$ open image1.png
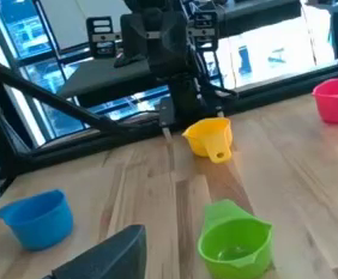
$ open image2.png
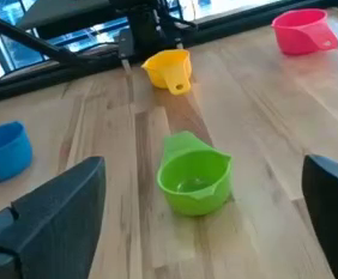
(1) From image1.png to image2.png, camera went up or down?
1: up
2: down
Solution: 2
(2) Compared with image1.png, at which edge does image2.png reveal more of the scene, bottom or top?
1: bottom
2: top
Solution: 1
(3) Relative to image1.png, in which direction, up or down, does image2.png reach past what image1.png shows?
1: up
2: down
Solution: 2
